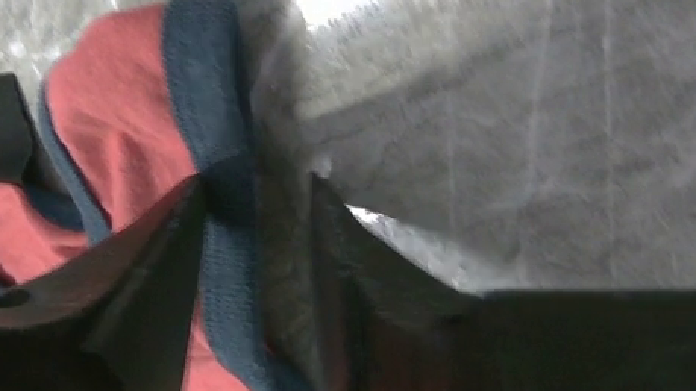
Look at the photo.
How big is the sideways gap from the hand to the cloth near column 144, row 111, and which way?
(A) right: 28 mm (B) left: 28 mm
B

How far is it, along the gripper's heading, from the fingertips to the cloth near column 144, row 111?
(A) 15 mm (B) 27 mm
A

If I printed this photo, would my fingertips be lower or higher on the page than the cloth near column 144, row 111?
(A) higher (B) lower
B

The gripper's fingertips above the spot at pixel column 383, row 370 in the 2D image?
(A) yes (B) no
A

